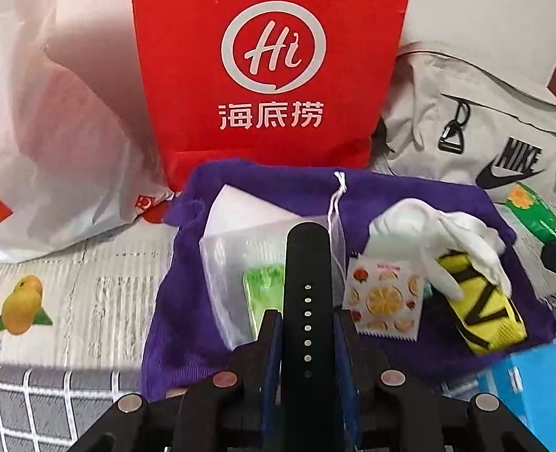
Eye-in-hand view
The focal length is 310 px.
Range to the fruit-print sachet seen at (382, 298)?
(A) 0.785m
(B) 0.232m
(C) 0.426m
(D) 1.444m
B
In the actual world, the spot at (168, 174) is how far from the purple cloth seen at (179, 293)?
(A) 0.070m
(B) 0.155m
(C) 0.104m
B
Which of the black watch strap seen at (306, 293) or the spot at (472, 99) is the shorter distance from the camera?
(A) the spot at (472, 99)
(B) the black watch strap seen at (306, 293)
B
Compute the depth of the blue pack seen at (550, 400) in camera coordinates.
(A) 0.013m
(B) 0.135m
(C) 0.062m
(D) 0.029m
B
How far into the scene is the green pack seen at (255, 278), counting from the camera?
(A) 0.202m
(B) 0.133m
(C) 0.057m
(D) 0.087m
A
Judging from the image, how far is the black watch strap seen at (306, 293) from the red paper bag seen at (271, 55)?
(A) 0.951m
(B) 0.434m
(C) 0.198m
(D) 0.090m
C
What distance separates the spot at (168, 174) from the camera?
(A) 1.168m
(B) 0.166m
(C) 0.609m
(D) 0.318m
D
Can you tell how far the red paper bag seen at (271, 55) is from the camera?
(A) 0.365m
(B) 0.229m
B
